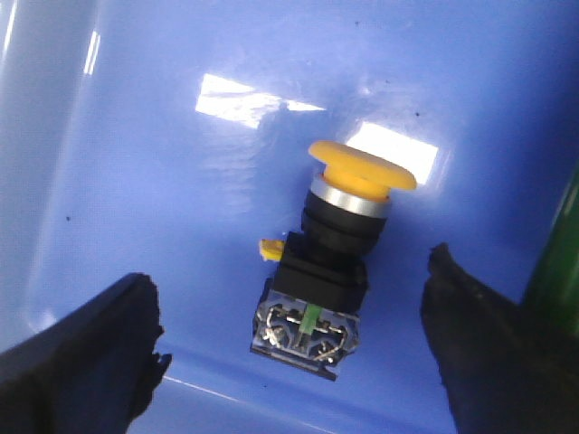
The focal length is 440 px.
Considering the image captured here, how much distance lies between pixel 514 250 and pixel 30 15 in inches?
7.22

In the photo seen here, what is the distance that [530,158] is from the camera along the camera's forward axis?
0.161m

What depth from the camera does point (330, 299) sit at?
15.0 centimetres

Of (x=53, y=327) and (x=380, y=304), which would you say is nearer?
(x=53, y=327)

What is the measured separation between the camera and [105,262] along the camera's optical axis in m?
0.182

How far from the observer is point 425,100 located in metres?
0.162

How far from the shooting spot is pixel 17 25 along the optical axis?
14.0cm

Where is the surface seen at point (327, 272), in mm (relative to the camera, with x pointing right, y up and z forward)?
(12, -25, 151)

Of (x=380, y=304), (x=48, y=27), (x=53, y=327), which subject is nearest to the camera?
(x=53, y=327)

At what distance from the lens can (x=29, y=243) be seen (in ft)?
0.555

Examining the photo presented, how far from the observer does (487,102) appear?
0.160 meters

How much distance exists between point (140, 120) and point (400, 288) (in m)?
0.120

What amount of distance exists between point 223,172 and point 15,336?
0.342 feet

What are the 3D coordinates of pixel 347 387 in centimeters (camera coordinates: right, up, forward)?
(2.3, -7.7, 18.3)

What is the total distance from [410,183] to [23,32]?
0.431 ft

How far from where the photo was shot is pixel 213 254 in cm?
17.8

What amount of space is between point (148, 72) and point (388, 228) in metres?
0.108

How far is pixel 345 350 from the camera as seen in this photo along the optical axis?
6.05 inches

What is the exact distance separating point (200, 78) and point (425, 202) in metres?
0.097

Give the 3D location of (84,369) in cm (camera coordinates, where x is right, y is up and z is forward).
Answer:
(-3.4, -2.9, 7.5)

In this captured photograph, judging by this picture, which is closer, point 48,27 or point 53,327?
point 53,327

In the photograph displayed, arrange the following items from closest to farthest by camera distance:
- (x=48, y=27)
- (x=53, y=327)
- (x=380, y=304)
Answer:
(x=53, y=327)
(x=48, y=27)
(x=380, y=304)

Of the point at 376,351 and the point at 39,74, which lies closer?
the point at 39,74
